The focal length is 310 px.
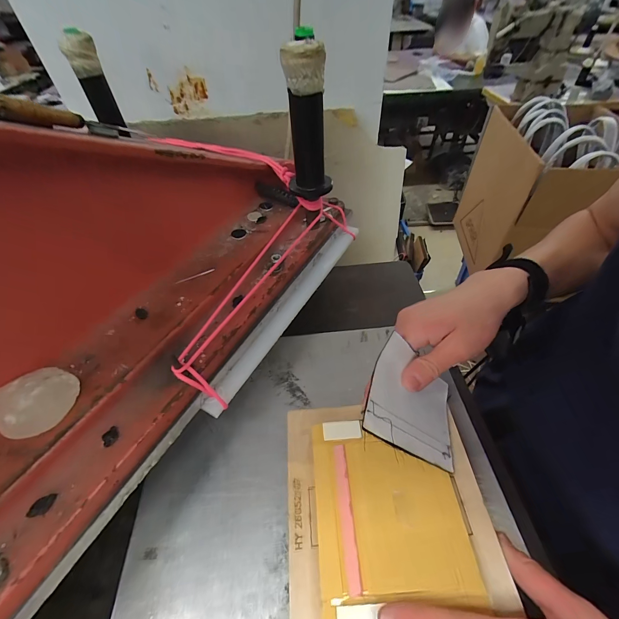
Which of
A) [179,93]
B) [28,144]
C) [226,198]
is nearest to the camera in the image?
[28,144]

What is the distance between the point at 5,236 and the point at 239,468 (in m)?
0.254

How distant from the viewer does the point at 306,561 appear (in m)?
0.229

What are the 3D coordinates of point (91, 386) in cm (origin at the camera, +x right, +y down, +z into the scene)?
(-16.5, 5.8, 23.5)

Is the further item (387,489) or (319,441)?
(319,441)

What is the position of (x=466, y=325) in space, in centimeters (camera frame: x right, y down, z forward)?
(13.3, 1.4, 26.2)

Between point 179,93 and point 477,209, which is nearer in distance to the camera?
point 179,93

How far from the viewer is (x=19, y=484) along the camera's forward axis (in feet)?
0.622

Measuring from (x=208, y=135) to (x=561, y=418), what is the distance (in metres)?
0.676

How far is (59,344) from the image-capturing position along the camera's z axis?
9.48 inches

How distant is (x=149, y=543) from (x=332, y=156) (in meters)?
0.619

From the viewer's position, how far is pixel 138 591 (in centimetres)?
23.9

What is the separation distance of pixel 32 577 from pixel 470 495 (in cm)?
30.3

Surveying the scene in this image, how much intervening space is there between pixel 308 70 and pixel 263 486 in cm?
37.1

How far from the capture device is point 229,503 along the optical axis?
277mm

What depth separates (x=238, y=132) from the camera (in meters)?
0.574

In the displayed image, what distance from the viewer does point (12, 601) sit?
0.572 feet

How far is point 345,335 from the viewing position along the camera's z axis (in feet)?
1.291

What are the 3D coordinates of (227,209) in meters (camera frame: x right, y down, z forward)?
(-0.095, -0.115, 0.357)

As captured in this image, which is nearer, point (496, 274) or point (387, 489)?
point (387, 489)

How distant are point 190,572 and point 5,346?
0.221 m

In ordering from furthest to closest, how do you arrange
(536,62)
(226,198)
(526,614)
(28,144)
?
(536,62) > (226,198) > (526,614) > (28,144)

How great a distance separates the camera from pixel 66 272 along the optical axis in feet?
0.761
